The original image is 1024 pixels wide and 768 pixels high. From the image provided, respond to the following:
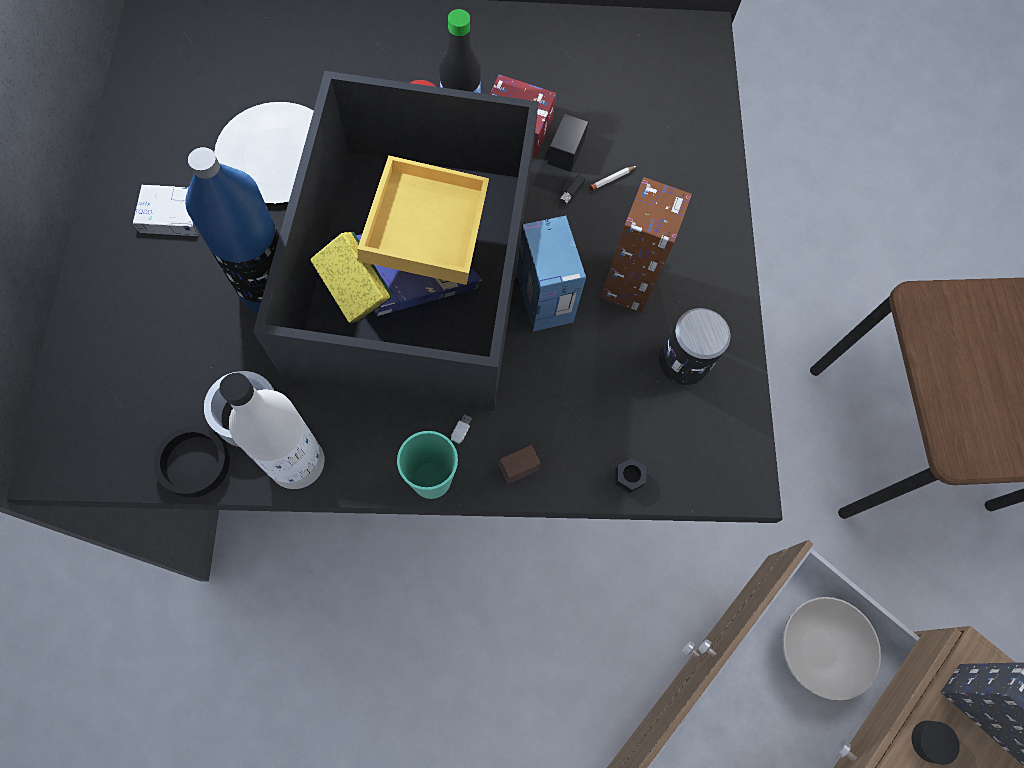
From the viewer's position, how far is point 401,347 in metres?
0.968

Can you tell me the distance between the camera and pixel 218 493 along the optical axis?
1067 millimetres

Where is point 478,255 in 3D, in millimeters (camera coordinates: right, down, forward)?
(-51, -194, 1205)

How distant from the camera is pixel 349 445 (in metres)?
1.098

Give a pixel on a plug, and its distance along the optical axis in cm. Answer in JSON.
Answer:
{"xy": [572, 188], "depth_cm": 124.4}

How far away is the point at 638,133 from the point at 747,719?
1069 millimetres

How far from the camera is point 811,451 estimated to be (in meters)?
2.036

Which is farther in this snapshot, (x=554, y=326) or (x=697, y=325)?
(x=554, y=326)

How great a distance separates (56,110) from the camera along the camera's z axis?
3.752ft

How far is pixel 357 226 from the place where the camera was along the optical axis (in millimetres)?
1213

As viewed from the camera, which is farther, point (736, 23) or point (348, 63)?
point (736, 23)

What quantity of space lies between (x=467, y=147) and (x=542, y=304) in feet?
0.967

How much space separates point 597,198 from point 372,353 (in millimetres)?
483

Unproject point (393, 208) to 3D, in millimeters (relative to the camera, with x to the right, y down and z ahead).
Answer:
(-159, -235, 1066)

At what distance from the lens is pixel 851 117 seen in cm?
240.7

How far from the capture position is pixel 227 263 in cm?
102.1

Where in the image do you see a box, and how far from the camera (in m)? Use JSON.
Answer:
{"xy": [567, 142], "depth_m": 1.231}

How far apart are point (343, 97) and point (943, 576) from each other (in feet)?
5.765

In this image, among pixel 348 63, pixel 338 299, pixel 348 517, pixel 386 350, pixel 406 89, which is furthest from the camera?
pixel 348 517
